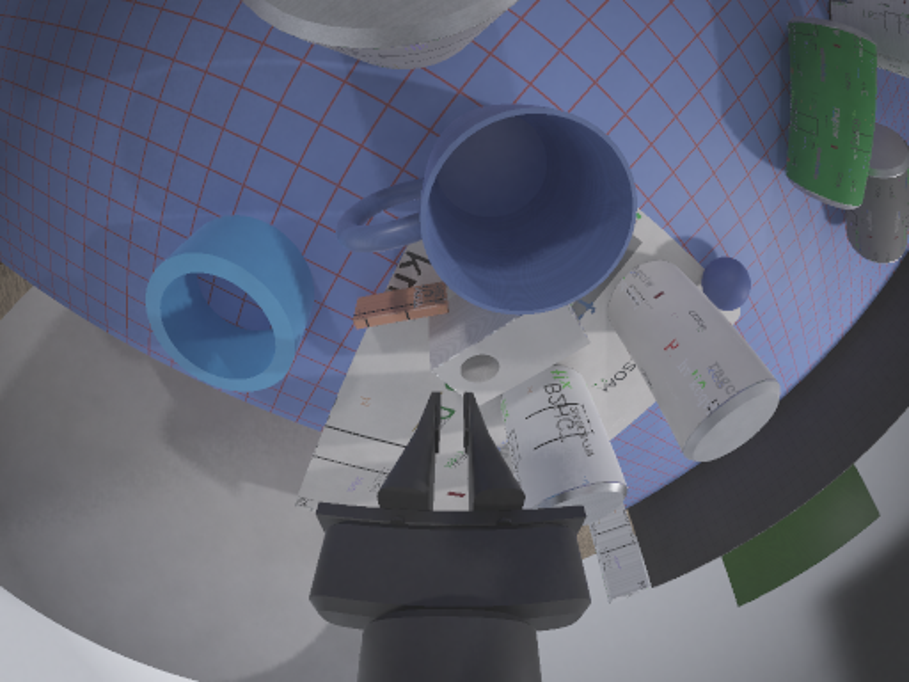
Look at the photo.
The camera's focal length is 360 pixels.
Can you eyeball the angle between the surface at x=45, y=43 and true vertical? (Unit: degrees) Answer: 90°
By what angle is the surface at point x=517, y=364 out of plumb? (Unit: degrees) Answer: 90°
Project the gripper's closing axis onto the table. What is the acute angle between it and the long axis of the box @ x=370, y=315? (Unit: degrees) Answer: 10°
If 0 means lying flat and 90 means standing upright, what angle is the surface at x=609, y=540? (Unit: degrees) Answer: 90°
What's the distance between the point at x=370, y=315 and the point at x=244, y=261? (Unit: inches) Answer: 3.1 in
